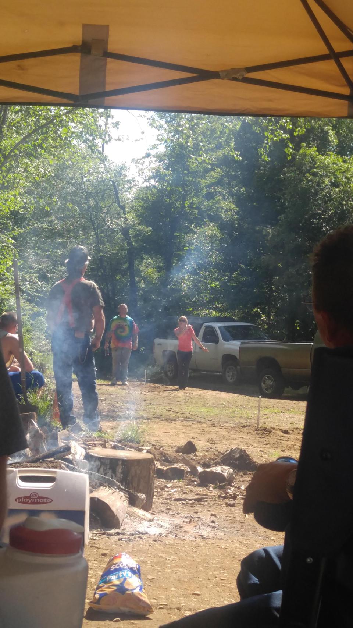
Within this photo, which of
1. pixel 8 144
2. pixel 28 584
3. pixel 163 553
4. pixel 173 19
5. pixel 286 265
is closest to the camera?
pixel 28 584

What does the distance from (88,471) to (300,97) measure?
3.11 metres

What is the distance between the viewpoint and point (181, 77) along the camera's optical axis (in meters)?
3.30

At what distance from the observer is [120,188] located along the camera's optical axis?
3356 cm

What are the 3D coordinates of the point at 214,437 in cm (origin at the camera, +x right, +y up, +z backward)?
(52, -169, -824)

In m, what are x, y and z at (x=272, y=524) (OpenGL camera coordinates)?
(0.22, -0.49, -1.39)

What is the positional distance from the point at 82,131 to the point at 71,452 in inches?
421

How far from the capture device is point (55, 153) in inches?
610

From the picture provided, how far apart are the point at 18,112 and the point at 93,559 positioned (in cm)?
1179

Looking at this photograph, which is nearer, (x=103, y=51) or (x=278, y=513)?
(x=278, y=513)

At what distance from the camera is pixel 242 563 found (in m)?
1.71

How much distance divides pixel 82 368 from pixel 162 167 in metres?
23.8

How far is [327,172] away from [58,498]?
60.7 feet

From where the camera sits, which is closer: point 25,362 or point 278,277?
point 25,362

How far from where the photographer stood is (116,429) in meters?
7.75

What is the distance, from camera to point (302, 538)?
1021mm

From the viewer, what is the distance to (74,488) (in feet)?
8.66

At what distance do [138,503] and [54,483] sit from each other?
7.95 feet

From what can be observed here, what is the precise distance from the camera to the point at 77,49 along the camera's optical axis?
9.97ft

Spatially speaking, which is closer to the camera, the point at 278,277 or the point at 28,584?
the point at 28,584

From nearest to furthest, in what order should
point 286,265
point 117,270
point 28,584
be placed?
1. point 28,584
2. point 286,265
3. point 117,270

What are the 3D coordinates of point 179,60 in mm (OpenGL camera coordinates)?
(15, 1346, -3197)

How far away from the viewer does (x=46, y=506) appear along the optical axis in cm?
257
